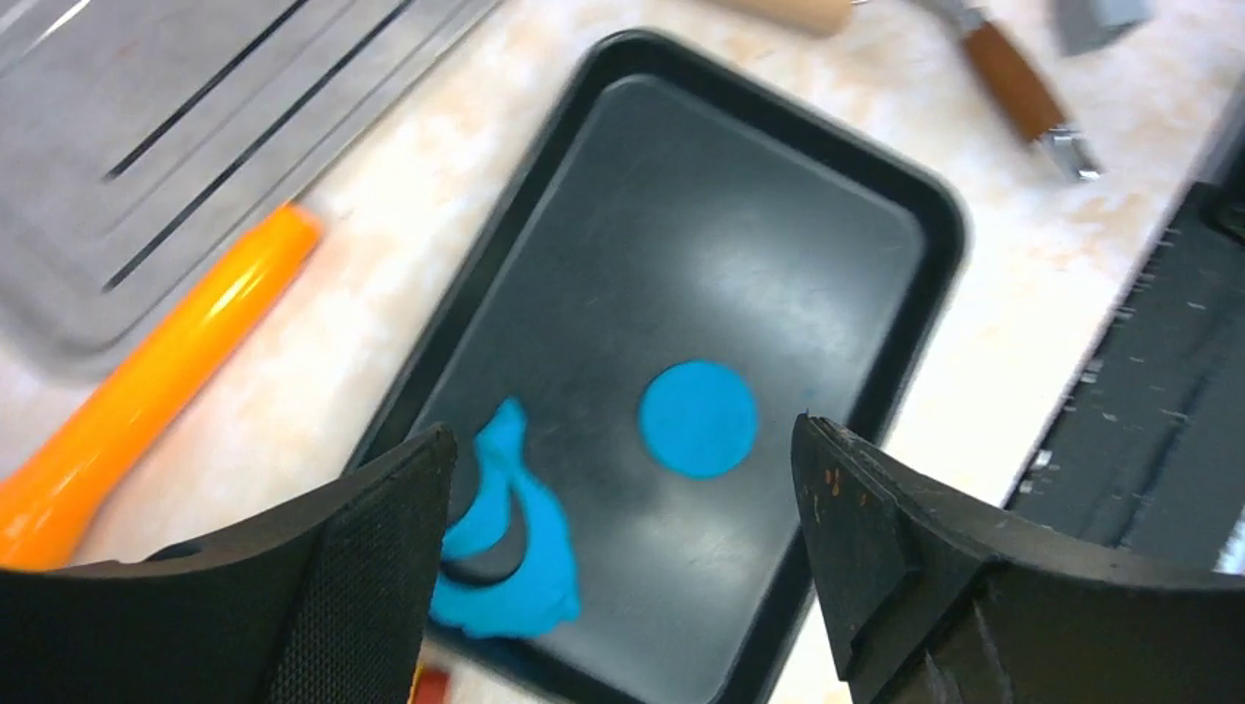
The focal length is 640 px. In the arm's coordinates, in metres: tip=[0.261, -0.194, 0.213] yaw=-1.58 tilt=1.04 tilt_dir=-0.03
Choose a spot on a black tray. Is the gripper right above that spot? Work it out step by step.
Black tray: pixel (711, 231)
Going straight down, the gripper lands at: (616, 448)
Gap right in the picture ≈ 0.053 m
Gap up in the picture ≈ 0.123 m
Picture right, in the arm's axes = (cos(yaw), sin(yaw)) = (cos(-1.58), sin(-1.58)) = (-0.009, -1.000)
Picture up, in the arm's axes = (-sin(yaw), cos(yaw)) = (1.000, -0.009)
Move = gap right × picture right + gap up × picture up = 0.053 × (-0.009, -1.000) + 0.123 × (1.000, -0.009) = (0.123, -0.054) m
Target = tip + move = (0.261, -0.194) + (0.123, -0.054) = (0.384, -0.248) m
Length of the move = √(0.123² + (-0.054)²) = 0.134 m
Lined up (within 0.02 m)? 0.134 ≥ 0.02, so no
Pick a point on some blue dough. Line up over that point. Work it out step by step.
Blue dough: pixel (698, 407)
Going straight down, the gripper lands at: (616, 448)
Gap right in the picture ≈ 0.044 m
Gap up in the picture ≈ 0.022 m
Picture right, in the arm's axes = (cos(yaw), sin(yaw)) = (cos(-1.58), sin(-1.58)) = (-0.009, -1.000)
Picture up, in the arm's axes = (-sin(yaw), cos(yaw)) = (1.000, -0.009)
Move = gap right × picture right + gap up × picture up = 0.044 × (-0.009, -1.000) + 0.022 × (1.000, -0.009) = (0.022, -0.044) m
Target = tip + move = (0.261, -0.194) + (0.022, -0.044) = (0.283, -0.238) m
Length of the move = √(0.022² + (-0.044)²) = 0.049 m
Lined up before moving (within 0.02 m)? 0.049 ≥ 0.02, so no
